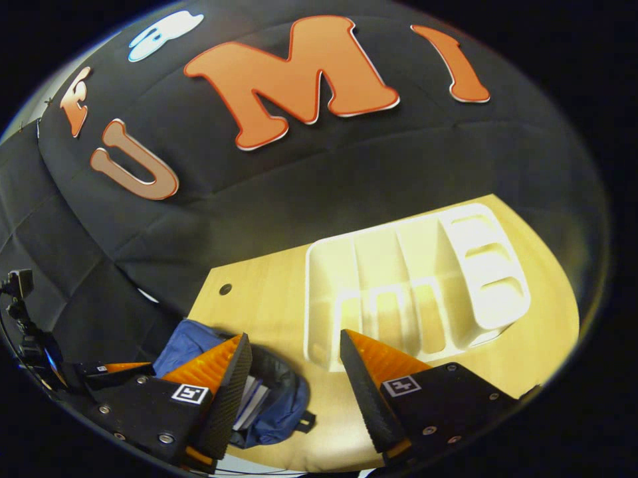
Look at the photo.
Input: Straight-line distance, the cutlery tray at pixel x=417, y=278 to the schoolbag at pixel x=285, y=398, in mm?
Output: 388 mm.
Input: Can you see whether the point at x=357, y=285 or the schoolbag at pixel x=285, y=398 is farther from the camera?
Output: The point at x=357, y=285.
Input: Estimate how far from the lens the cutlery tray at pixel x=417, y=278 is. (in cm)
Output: 43.8 cm.
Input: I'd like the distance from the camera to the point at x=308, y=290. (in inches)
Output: 13.9 in.
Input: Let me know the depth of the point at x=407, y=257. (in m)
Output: 0.400 m.
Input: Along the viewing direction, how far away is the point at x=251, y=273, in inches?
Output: 25.8 in.
